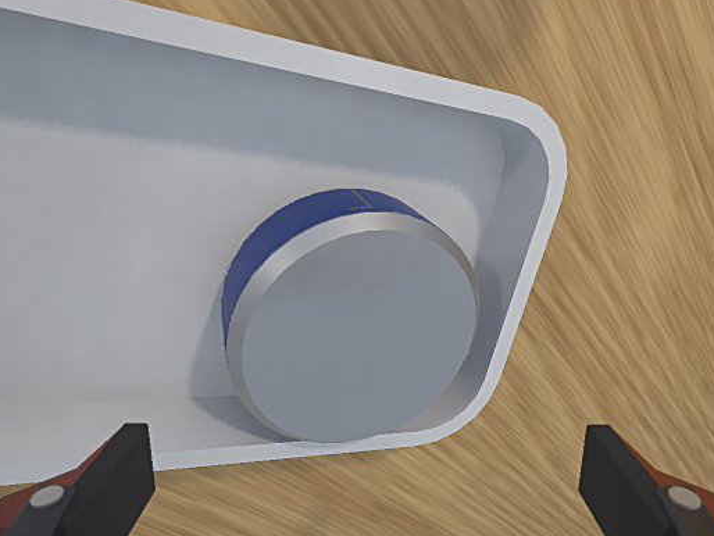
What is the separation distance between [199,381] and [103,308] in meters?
0.043

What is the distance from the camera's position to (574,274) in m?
0.220

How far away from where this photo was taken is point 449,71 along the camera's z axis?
0.531ft

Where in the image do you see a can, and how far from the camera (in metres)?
(346, 315), 0.144 metres

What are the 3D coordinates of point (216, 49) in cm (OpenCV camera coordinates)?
(-3.3, -5.2, 11.3)

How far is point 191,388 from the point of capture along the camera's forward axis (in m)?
0.179

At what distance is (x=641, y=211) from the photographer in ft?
0.711

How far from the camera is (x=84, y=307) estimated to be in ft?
0.509

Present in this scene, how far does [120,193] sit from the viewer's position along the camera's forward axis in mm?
144

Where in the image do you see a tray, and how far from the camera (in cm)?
(154, 210), 14.9 cm

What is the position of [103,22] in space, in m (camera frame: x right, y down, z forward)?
(-0.055, -0.054, 0.104)

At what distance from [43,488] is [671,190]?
0.252 metres

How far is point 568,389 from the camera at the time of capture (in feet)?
0.829

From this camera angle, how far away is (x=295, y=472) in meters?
0.216

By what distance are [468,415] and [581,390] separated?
100 millimetres

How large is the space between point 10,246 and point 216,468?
0.378ft
